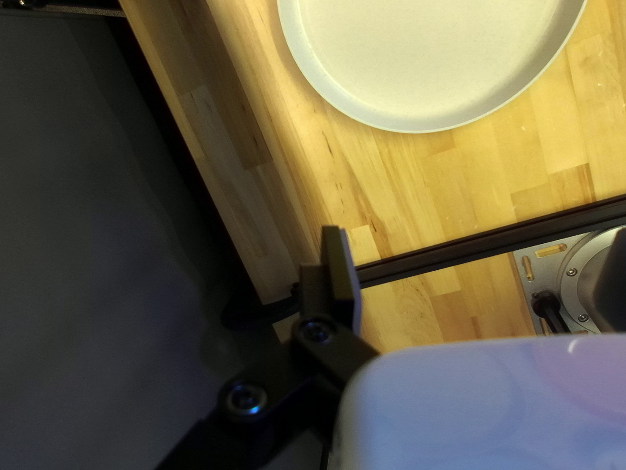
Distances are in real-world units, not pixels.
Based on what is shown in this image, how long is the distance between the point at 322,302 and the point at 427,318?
1.444 ft

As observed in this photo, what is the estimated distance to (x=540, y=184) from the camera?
461mm

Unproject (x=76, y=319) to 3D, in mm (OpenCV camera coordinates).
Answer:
(-209, 74, 397)

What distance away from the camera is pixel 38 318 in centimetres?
36.3

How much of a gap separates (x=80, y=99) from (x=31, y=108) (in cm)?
7.8

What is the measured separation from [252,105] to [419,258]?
0.770 feet

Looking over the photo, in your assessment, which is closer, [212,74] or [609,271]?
[609,271]

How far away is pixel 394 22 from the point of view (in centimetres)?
42.2

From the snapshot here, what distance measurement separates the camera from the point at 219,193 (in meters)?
0.513

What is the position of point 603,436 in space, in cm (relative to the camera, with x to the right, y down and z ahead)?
(4.0, 2.8, 6.5)

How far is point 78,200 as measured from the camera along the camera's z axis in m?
0.452

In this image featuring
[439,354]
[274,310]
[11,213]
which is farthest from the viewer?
[274,310]

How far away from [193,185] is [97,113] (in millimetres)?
137

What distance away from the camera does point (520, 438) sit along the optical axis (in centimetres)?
6.5

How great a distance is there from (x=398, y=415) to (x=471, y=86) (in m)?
0.419

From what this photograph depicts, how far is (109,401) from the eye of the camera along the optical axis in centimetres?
39.6

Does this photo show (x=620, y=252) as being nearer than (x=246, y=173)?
Yes

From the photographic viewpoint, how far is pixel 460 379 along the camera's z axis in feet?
0.242

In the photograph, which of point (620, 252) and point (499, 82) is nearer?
point (620, 252)

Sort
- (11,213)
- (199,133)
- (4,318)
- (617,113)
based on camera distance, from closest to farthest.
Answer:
(4,318) → (11,213) → (617,113) → (199,133)

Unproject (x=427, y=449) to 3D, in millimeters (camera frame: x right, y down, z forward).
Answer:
(16, 30, 65)

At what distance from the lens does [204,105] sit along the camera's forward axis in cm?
47.8

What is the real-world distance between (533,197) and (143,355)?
0.413 meters
